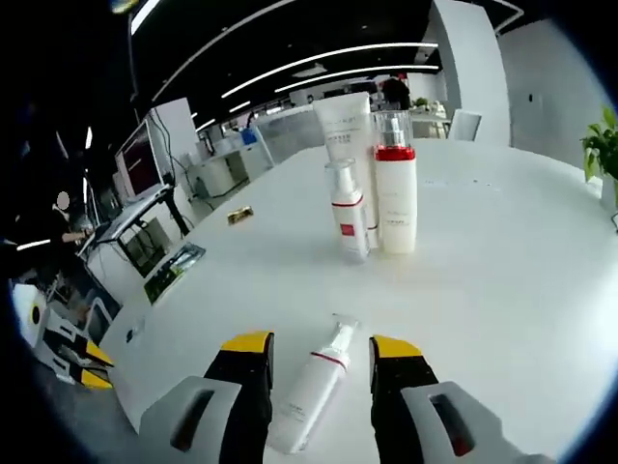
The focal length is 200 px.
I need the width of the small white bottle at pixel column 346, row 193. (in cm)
~3.0 cm
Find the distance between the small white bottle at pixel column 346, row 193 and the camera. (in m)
~0.187 m
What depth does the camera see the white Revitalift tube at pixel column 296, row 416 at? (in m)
~0.096 m
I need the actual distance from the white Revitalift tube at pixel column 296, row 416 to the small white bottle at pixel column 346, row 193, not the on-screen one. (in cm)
~18.6 cm
